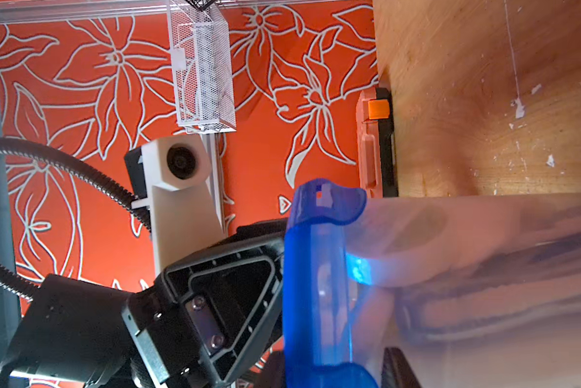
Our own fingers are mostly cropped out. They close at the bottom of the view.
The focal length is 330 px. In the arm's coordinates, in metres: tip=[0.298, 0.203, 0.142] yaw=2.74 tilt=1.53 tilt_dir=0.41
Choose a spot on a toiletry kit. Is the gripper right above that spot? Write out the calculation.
Toiletry kit: pixel (539, 295)
Going straight down, the gripper lands at: (363, 366)
Gap right in the image ≈ -0.015 m (measured in the arm's xy plane; from this camera angle, the point appears right of the landing spot)
Gap up in the image ≈ -0.006 m (measured in the arm's xy plane; from this camera angle, the point appears above the landing spot)
Image right, in the arm's axes = (cos(yaw), sin(yaw)) = (cos(2.74), sin(2.74)) = (-0.920, 0.391)
Image up, in the arm's axes = (-sin(yaw), cos(yaw)) = (-0.391, -0.920)
Move = gap right × image right + gap up × image up = -0.015 × (-0.920, 0.391) + (-0.006) × (-0.391, -0.920) = (0.016, 0.000) m
New position = tip + move = (0.298, 0.203) + (0.016, 0.000) = (0.314, 0.203) m
Distance to move = √(0.016² + 0.000²) = 0.016 m
Lined up (within 0.02 m)? 0.016 < 0.02, so yes
